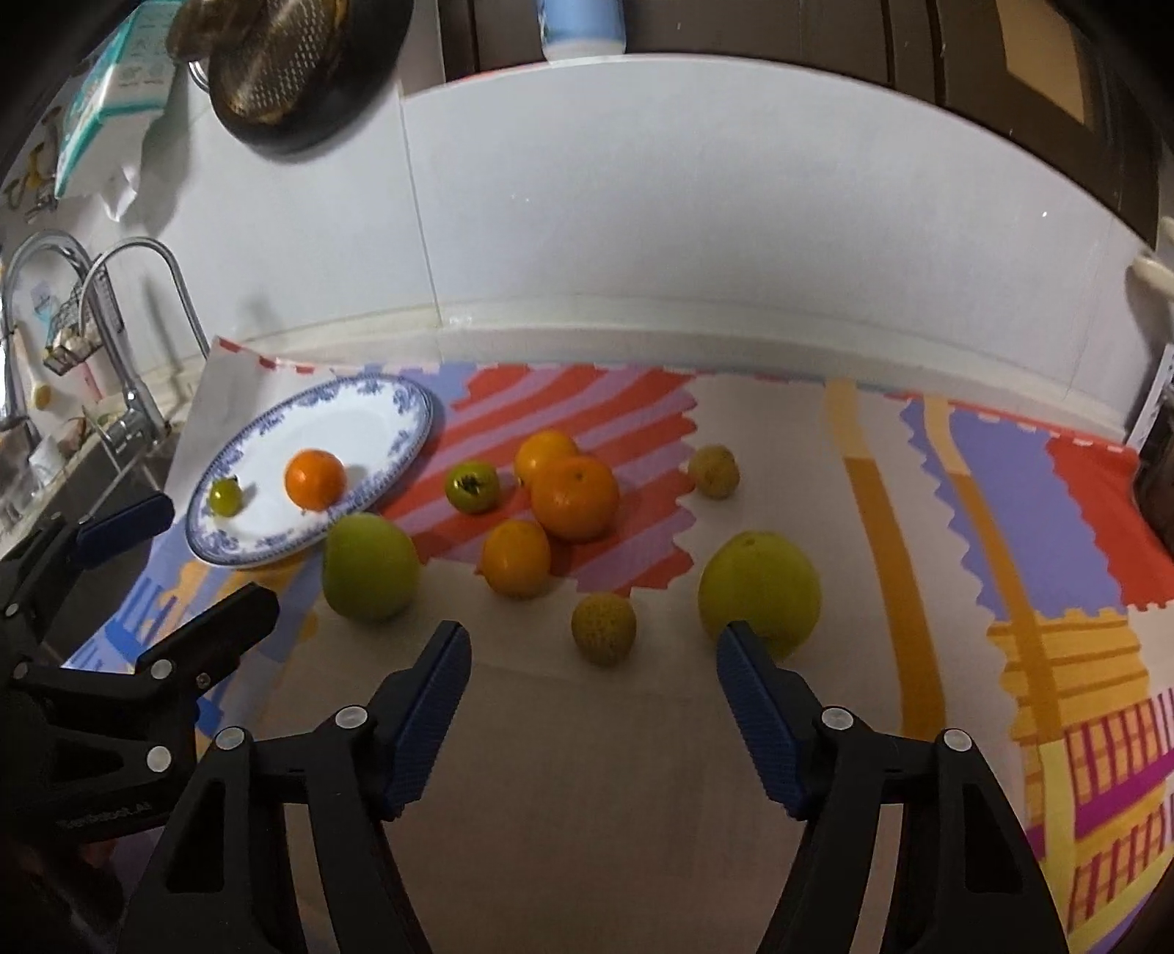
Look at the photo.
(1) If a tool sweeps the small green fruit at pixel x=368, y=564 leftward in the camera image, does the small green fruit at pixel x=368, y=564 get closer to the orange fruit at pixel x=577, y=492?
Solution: No
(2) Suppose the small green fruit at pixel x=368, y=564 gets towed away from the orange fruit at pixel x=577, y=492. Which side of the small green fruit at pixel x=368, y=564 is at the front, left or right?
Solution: Left
